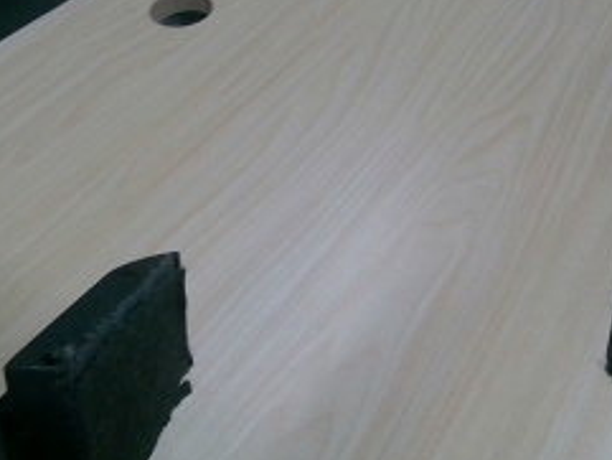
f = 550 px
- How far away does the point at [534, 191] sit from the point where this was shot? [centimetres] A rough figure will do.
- Around 32 centimetres.
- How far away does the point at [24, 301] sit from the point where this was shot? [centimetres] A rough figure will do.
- Around 30 centimetres.
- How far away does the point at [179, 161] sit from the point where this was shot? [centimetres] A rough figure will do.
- Around 35 centimetres.
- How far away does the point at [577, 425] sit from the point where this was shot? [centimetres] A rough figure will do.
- Around 24 centimetres.
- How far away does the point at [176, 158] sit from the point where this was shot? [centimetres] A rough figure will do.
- Around 35 centimetres.
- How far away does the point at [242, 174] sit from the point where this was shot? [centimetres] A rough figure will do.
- Around 34 centimetres.
